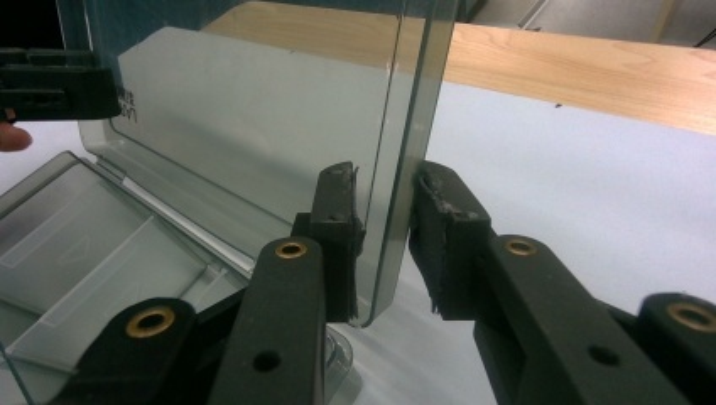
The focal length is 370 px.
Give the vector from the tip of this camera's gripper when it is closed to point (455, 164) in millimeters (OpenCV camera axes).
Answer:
(40, -25, 70)

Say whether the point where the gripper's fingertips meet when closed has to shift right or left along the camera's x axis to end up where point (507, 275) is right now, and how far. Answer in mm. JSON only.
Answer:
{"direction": "right", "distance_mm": 19}

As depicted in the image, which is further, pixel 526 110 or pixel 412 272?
pixel 526 110

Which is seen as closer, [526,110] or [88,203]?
[88,203]

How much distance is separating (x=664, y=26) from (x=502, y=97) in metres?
1.379

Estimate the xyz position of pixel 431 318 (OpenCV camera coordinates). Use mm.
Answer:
(28, 44, 139)

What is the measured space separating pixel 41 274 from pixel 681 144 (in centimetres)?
28.9

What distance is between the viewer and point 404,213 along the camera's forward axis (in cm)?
9.9

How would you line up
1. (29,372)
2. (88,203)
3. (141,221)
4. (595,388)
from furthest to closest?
(141,221)
(88,203)
(29,372)
(595,388)

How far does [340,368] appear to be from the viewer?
96 millimetres

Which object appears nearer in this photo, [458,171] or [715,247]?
[715,247]

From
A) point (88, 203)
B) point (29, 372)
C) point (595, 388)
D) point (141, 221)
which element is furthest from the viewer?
point (141, 221)

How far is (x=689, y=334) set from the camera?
0.057 meters

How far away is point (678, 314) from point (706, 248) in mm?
100

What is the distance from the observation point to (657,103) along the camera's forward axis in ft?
0.669

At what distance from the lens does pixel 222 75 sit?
16.0 centimetres

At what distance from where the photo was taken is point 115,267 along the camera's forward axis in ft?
0.459

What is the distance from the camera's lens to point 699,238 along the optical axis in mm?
133

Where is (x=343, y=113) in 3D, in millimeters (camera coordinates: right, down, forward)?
(-4, -28, 117)

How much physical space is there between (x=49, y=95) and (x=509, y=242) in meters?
0.206

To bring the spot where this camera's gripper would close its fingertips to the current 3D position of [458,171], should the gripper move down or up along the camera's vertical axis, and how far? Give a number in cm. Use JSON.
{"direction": "up", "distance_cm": 2.2}

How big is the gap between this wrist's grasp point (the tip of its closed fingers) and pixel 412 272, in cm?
4.8

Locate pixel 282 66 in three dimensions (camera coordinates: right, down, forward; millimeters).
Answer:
(-27, -49, 132)

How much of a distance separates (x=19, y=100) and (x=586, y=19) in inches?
69.77

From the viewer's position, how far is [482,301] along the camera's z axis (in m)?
0.081

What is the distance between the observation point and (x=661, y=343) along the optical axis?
5.9 centimetres

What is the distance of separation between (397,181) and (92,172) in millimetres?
187
